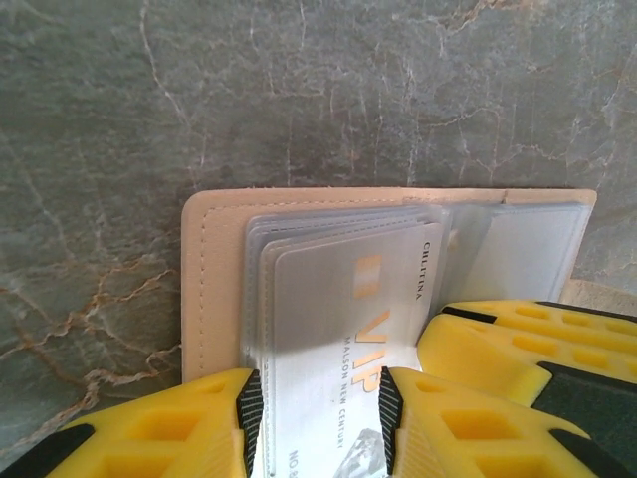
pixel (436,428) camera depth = 6.3 centimeters
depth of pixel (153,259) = 8.0 centimeters
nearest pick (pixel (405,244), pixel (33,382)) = pixel (33,382)
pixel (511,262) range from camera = 13.9 centimeters
